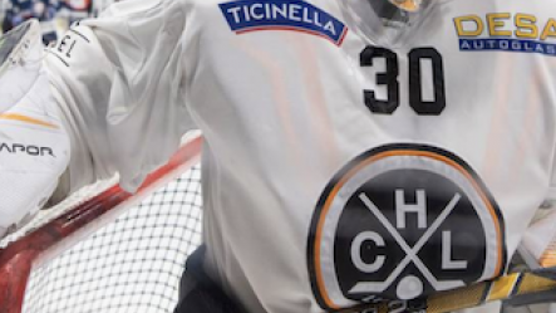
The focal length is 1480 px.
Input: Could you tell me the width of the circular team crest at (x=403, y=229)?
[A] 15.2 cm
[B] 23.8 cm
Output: B
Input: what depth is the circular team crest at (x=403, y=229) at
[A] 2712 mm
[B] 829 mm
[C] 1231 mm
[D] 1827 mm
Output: D
